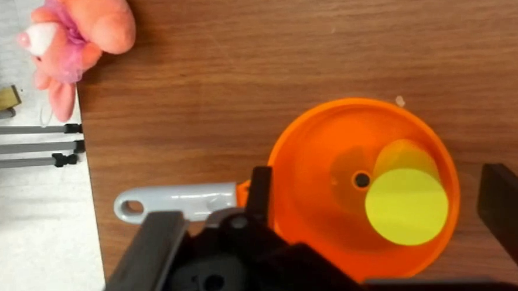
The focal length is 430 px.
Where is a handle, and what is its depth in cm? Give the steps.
Pixel: (191, 201)
Edges: (113, 207), (237, 200)
Size in the image = sqrt((237 - 113)^2 + (207 - 200)^2) = 124 px
Physical size ≈ 6.8 cm
Distance from the camera = focal length * physical size / size in the image = 430 * 6.8 / 124 = 23.6 cm
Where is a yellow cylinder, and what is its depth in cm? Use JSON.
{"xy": [406, 206], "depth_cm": 16.1}
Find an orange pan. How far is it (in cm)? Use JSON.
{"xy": [314, 180], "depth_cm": 22.6}
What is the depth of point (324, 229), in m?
0.226
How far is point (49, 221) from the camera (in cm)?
125.8
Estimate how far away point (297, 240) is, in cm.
21.6
